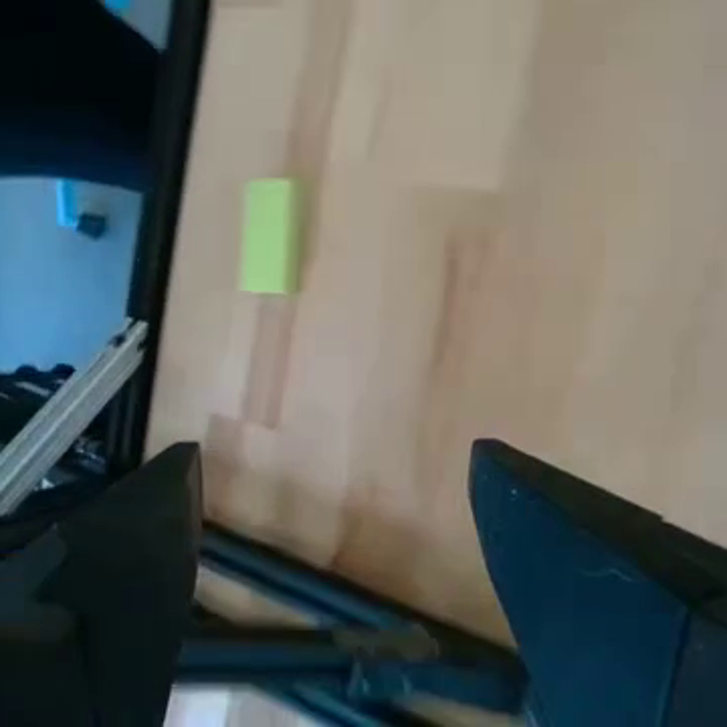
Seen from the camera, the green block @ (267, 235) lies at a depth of 36.6 cm.
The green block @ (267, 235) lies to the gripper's left.
